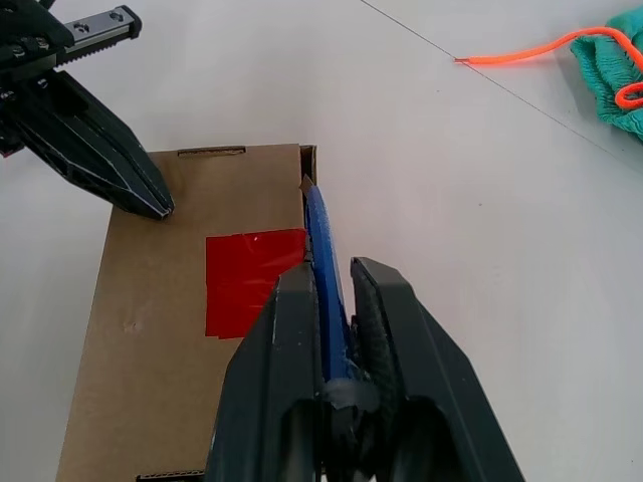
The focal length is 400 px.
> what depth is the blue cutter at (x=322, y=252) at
0.094 meters.
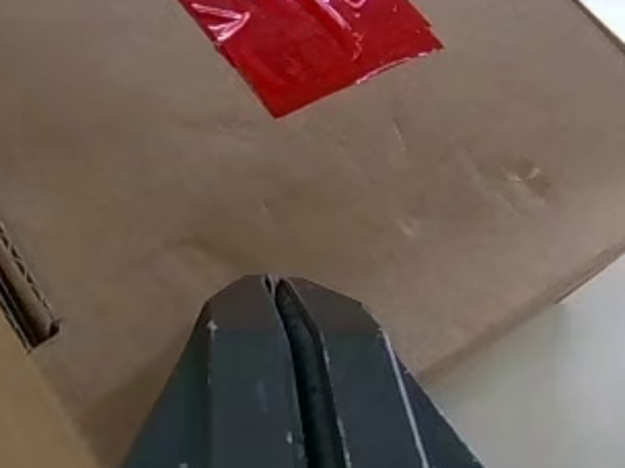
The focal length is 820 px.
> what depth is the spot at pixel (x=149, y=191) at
0.108 meters.
